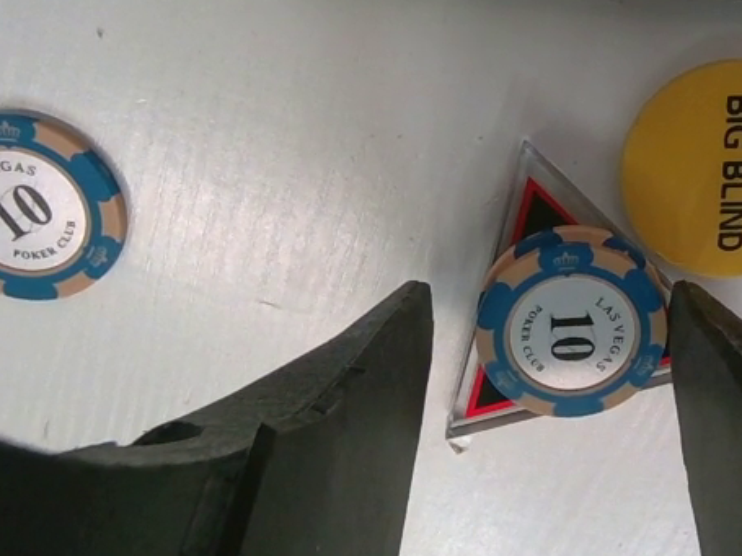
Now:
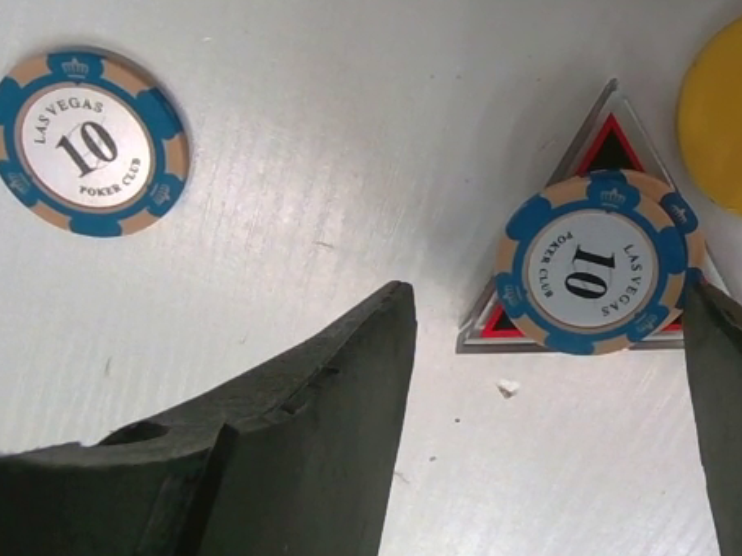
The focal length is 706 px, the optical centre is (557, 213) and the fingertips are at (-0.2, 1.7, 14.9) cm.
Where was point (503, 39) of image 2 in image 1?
[442, 99]
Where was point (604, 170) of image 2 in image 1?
[545, 230]
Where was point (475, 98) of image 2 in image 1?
[416, 157]
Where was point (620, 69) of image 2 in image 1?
[557, 128]
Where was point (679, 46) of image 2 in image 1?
[618, 104]
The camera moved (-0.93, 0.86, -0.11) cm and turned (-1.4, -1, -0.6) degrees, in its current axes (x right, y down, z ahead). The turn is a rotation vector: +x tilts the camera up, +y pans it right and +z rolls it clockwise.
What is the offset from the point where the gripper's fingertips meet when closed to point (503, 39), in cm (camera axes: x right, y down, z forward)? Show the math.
In image 1: (442, 99)
Lens distortion: small
Corrected for the turn = (442, 99) rotated by (1.4, 1, 0.6) degrees = (455, 80)
Shift in x = 455 − 503 = -48 px
Pixels from centre = 455 − 557 = -102 px
Depth = (focal length × move right − pixels from centre × move ahead) / shift = (706 × (-0.93) − (-102) × (-0.11)) / (-48) = (-656.58 − 11.22) / (-48) = -667.8 / (-48) = 13.9 cm
Right of the camera = (x − centre x) × depth / focal length = (503 − 557) × 13.9 / 706 = -1.1 cm
Down from the camera = (y − centre y) × depth / focal length = (39 − 213) × 13.9 / 706 = -3.4 cm
Offset = (right, down, depth) − fingertips = (-1.1, -3.4, 13.9) − (-0.2, 1.7, 14.9) = (-0.9, -5.1, -1.0) cm
Between the fingers? no
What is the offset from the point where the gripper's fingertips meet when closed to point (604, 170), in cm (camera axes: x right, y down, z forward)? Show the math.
In image 1: (545, 230)
Lens distortion: small
Corrected for the turn = (545, 230) rotated by (1.4, 1, 0.6) degrees = (557, 213)
Shift in x = 557 − 604 = -47 px
Pixels from centre = 557 − 557 = 0 px
Depth = (focal length × move right − pixels from centre × move ahead) / shift = (706 × (-0.93) − 0 × (-0.11)) / (-47) = (-656.58 − 0) / (-47) = -656.58 / (-47) = 14.0 cm
Right of the camera = (x − centre x) × depth / focal length = (604 − 557) × 14.0 / 706 = 0.9 cm
Down from the camera = (y − centre y) × depth / focal length = (170 − 213) × 14.0 / 706 = -0.9 cm
Offset = (right, down, depth) − fingertips = (0.9, -0.9, 14.0) − (-0.2, 1.7, 14.9) = (1.1, -2.6, -0.9) cm
Between the fingers? no
